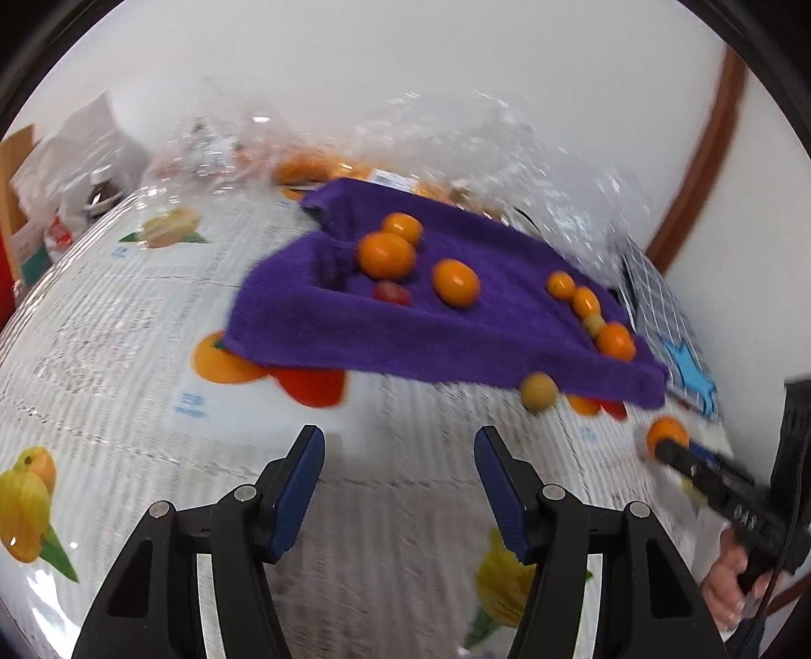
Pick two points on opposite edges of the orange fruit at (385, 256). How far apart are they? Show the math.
True size: about 4.2 cm
Edge pixels: (356, 254), (415, 258)
Size in the image = sqrt((415 - 356)^2 + (258 - 254)^2) = 59 px
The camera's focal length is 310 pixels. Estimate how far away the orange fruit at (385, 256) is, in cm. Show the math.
Depth = focal length * true size / size in the image = 310 * 4.2 / 59 = 22.1 cm
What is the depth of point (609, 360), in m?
0.199
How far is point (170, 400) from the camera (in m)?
0.117
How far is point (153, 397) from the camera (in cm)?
11.4
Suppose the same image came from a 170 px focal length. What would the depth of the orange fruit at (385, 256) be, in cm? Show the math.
Depth = focal length * true size / size in the image = 170 * 4.2 / 59 = 12.1 cm
